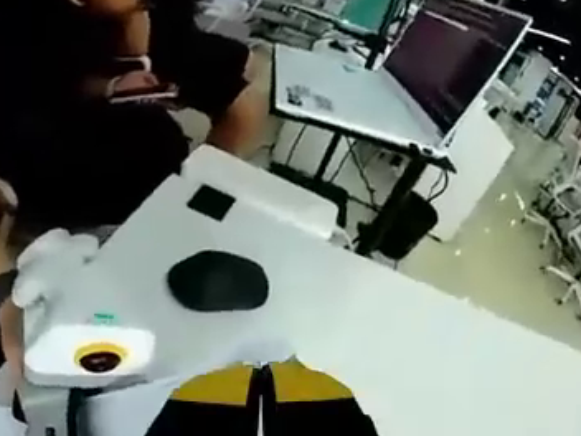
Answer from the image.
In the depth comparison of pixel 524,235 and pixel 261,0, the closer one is pixel 524,235.
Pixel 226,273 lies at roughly 335 mm from the camera.
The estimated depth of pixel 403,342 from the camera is 383 mm.
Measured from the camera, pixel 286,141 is 1882 mm away.
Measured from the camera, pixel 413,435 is 292 mm away.
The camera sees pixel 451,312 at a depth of 449 mm.
